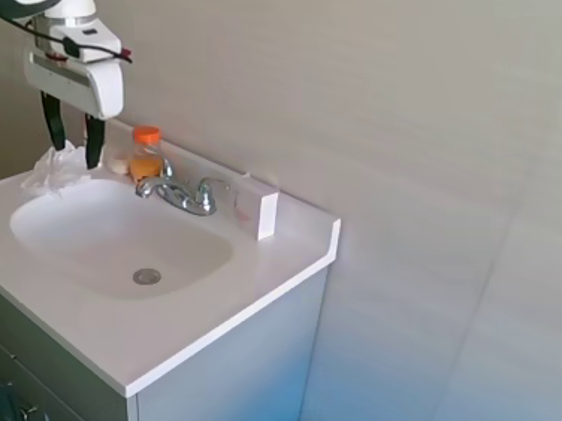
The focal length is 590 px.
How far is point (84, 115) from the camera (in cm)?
85.9
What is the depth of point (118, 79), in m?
0.81
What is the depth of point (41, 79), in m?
0.89
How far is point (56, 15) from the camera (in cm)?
78.0
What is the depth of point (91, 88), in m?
0.81
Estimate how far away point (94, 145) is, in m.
0.89
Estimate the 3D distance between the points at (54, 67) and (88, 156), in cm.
13.3
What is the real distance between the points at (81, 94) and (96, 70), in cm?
6.0
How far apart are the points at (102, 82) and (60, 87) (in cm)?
10.1
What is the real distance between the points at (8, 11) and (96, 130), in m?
0.21
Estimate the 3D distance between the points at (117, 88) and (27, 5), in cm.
15.5
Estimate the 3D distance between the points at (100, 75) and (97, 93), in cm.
2.4
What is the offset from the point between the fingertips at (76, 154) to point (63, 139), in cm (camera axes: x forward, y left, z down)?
1.8, 2.6, -2.8
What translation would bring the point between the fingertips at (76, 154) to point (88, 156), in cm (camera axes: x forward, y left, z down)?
-4.3, -2.8, 1.1
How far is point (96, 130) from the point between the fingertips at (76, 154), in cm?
8.2
